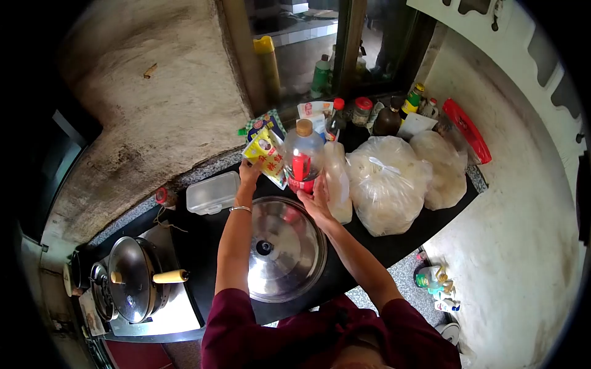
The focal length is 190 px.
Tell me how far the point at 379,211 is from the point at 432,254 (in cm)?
115.2

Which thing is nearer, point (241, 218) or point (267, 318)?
point (241, 218)

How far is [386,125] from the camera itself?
63.2 cm

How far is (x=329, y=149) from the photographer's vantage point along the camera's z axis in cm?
59.0

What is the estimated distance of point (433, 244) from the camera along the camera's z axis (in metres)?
1.154

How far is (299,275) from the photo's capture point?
510 mm

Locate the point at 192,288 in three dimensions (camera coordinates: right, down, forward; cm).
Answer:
(-40.1, 32.6, 52.6)

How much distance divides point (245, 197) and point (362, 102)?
1.723ft

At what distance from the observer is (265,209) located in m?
0.654

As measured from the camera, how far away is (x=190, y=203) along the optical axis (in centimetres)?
56.7

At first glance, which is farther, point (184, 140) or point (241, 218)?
point (184, 140)

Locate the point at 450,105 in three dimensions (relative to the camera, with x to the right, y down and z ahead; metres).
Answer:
(0.616, -0.388, 0.544)

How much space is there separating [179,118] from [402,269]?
1.621 meters

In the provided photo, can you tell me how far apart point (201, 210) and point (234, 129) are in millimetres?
291

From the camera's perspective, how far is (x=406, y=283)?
1225 mm

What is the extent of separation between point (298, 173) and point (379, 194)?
0.217m

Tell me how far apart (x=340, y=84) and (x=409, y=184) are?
421 millimetres

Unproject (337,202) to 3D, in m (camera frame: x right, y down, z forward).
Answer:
(0.093, 0.015, 0.532)

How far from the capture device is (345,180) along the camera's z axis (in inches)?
20.36

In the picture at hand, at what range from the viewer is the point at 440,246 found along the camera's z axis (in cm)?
106.3
